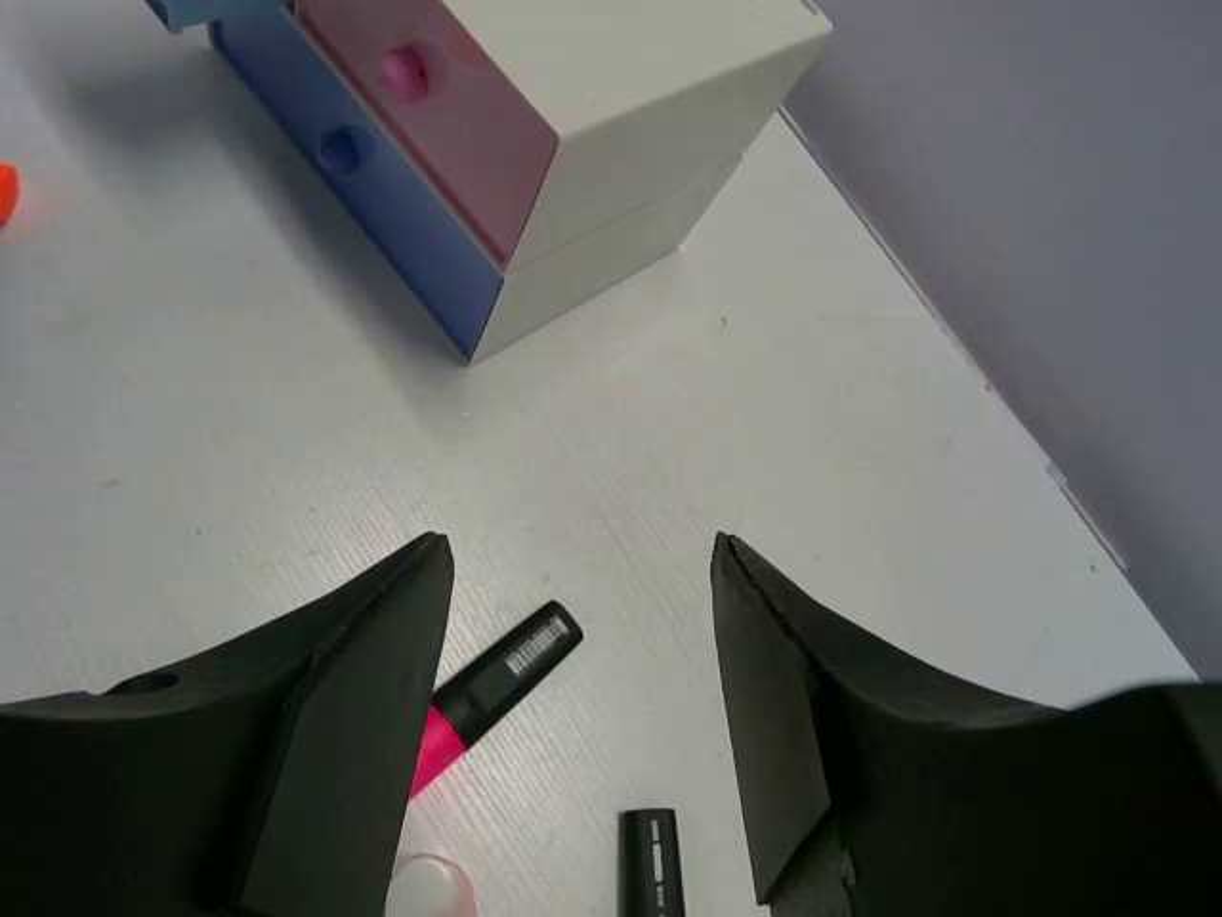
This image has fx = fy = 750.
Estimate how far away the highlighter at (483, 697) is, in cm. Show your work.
Physical size ≈ 2.6 cm
Edge pixels: (459, 672), (501, 717)
Size in pixels = √((501 - 459)² + (717 - 672)²) = 62 px
Depth = focal length · physical size / size in pixels = 750 · 2.6 / 62 = 31.5 cm
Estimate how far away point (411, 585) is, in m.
0.121
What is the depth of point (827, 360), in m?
0.483
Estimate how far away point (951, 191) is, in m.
0.520
